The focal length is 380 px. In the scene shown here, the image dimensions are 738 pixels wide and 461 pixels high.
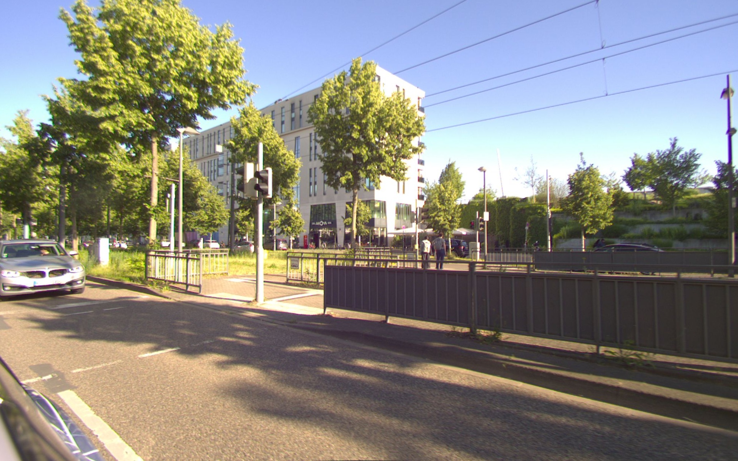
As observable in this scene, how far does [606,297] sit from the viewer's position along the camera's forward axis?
159 inches

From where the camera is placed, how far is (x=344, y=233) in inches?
2266

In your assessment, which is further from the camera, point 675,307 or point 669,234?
point 669,234

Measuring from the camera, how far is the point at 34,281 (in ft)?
33.4

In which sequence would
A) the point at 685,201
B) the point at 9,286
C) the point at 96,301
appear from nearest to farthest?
the point at 96,301 → the point at 9,286 → the point at 685,201

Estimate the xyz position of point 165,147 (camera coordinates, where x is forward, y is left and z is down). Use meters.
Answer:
(16.88, 8.69, -3.51)

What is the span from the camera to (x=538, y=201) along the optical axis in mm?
50909

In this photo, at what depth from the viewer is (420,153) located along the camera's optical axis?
22554 millimetres

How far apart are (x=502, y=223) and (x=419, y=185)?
52.6ft

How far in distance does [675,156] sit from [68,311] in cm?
4556

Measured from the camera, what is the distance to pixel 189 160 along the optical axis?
35561mm

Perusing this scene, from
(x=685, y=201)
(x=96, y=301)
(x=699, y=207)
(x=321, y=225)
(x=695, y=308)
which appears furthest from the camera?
(x=321, y=225)

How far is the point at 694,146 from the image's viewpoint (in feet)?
114

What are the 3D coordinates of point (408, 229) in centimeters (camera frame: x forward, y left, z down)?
(5326, -632, 8)

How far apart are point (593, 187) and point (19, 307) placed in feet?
88.4

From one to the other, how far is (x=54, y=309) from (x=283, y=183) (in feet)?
66.9

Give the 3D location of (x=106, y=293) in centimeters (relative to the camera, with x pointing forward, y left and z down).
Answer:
(1050, 702, 172)

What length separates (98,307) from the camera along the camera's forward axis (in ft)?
26.9

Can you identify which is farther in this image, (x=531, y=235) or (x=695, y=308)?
(x=531, y=235)

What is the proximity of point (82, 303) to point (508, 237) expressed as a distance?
49.0 m

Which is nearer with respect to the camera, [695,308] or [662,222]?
[695,308]

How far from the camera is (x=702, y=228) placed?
3238 centimetres

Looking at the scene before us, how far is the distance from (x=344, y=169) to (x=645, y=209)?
108ft
